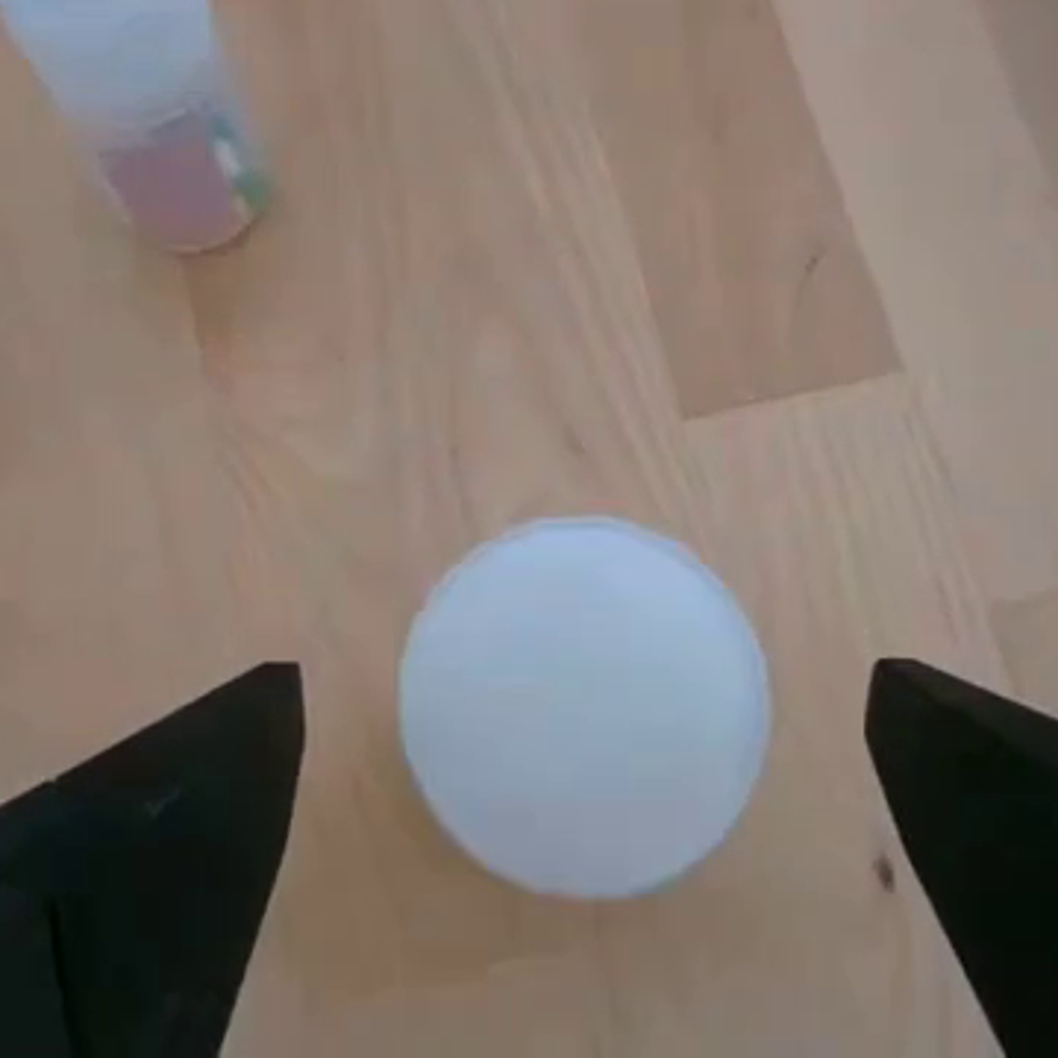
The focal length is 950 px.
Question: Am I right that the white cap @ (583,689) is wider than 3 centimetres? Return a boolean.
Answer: True

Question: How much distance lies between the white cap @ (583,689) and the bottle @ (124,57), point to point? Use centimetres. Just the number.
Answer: 11.9

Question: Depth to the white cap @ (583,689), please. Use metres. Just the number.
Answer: 0.112

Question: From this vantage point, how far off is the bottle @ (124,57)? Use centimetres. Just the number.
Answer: 14.5

